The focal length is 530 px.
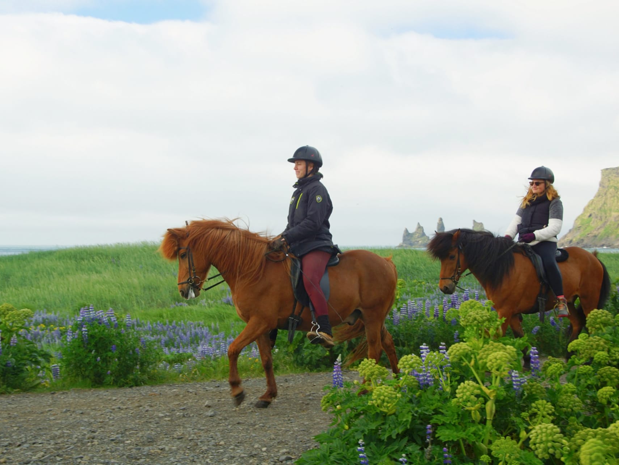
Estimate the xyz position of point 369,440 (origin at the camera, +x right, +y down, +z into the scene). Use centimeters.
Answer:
(42, 143, 367)

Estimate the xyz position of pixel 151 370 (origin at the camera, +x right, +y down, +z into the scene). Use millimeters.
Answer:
(-2303, 2013, 7785)

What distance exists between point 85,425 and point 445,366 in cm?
361

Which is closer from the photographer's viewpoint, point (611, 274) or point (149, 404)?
point (149, 404)

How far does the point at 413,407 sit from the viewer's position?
3640mm

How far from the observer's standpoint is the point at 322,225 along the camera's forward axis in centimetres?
652

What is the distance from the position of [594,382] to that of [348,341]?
4.89 meters

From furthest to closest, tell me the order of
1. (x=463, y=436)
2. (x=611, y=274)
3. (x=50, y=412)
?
(x=611, y=274) > (x=50, y=412) > (x=463, y=436)

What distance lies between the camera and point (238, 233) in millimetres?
6316

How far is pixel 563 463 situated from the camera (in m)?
3.67

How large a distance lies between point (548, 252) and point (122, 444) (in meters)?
6.30

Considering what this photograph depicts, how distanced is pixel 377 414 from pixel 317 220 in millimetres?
2859

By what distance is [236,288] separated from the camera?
6167mm

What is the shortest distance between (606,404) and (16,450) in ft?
15.7

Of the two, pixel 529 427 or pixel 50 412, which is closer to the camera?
pixel 529 427

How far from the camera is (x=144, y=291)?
16.2 metres

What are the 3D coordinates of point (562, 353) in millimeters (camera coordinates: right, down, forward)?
(4271, 2036, 9045)

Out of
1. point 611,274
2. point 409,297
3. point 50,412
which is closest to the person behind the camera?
point 50,412

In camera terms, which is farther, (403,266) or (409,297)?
(403,266)

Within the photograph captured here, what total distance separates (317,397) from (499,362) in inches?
145

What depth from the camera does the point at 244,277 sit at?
6.14 meters

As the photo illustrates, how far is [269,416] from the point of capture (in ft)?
18.7

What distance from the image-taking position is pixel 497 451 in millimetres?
3142
